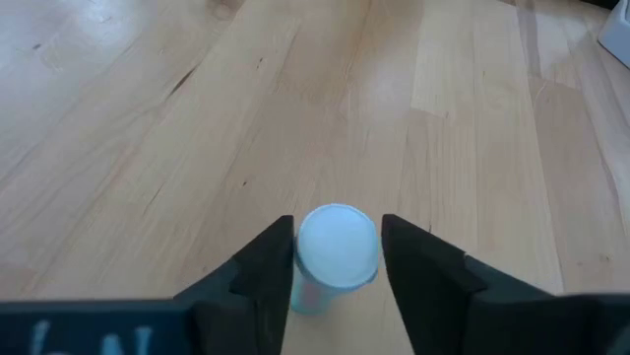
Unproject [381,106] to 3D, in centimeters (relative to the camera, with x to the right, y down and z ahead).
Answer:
(4.5, -4.6, 21.5)

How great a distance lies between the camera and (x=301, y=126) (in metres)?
0.195

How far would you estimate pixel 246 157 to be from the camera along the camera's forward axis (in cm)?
17.7

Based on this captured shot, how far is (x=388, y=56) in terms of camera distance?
0.245m

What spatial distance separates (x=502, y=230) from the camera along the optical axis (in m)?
0.180

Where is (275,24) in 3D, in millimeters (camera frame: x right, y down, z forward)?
(-30, -115, 243)

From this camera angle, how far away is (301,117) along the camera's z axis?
0.651 feet

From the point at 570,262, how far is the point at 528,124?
10.2cm

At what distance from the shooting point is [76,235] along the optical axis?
14.1 centimetres

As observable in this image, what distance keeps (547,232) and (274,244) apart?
179 mm

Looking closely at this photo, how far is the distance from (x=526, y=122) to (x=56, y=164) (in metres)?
0.294

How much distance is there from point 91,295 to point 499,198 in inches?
8.46

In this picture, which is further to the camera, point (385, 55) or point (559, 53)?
point (559, 53)

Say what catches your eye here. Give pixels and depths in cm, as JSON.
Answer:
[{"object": "white-capped bottle", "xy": [335, 250], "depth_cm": 9.4}]

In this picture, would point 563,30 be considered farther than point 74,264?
Yes

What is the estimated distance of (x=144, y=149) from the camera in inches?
6.65

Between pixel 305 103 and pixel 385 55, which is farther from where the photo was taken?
pixel 385 55

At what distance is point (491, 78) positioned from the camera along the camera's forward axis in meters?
0.253
